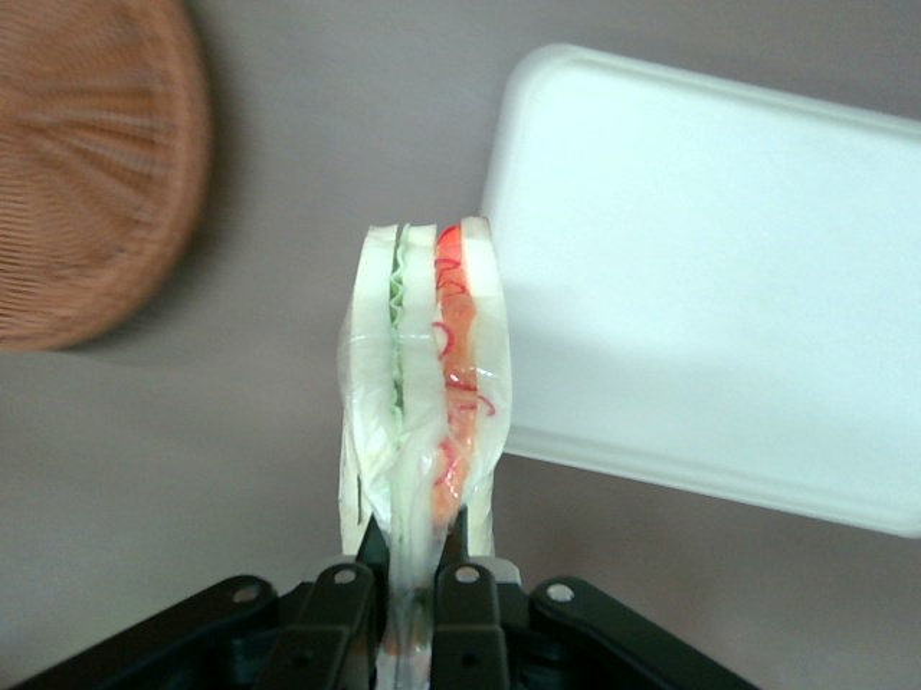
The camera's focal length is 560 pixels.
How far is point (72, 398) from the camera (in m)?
0.415
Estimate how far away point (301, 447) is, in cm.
41.8
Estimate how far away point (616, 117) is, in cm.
35.0
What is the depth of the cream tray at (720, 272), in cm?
37.4
